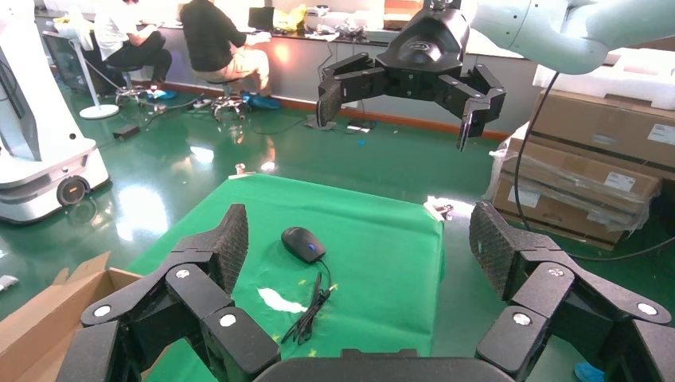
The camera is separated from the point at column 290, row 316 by 0.60 m.
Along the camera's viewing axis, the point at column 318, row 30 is 3.04 m out.
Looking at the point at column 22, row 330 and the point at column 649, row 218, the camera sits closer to the point at column 22, row 330.
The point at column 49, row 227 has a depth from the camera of 1.88 m.
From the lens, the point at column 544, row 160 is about 1.73 m away.
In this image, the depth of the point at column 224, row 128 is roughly 3.02 m.
